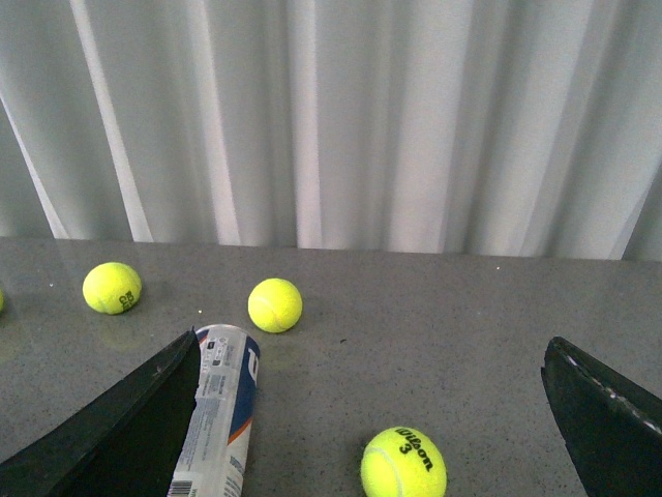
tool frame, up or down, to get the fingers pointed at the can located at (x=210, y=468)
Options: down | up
down
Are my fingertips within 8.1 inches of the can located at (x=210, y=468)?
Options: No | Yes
No
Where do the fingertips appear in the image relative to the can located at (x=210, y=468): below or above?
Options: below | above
above
